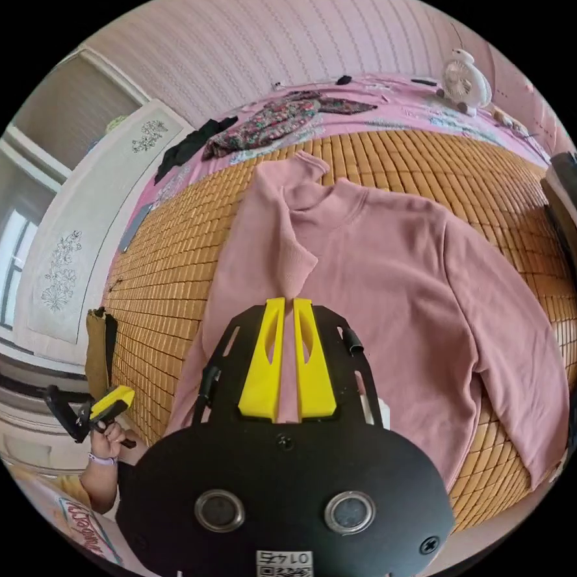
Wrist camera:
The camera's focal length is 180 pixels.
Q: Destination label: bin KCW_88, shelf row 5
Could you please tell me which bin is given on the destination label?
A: Bin KCW_88
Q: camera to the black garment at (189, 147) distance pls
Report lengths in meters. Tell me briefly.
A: In this image, the depth of the black garment at (189, 147) is roughly 0.750 meters.
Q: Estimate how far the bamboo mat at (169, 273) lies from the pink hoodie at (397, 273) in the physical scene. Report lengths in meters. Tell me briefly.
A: Between the pink hoodie at (397, 273) and the bamboo mat at (169, 273), the distance is 0.457 meters.
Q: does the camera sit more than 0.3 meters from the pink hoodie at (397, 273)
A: nope
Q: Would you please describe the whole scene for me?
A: A pink long-sleeved top is spread out on a brown woven-tile mat, with a black gripper with yellow fingers in front of it. Behind it are a floral garment, a dark cloth and a white fan on a pink patterned sheet beside a striped wall. On the left, a person's hand holds another device with yellow parts.
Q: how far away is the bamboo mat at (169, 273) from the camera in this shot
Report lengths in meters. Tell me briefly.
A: The bamboo mat at (169, 273) lies at roughly 0.382 meters from the camera.
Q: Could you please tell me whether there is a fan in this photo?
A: Yes, there is a small white fan near the wall at the back.
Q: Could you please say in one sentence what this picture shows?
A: The picture shows a black and yellow gripper over a pink long-sleeved top laid out on a brown mat in a room.
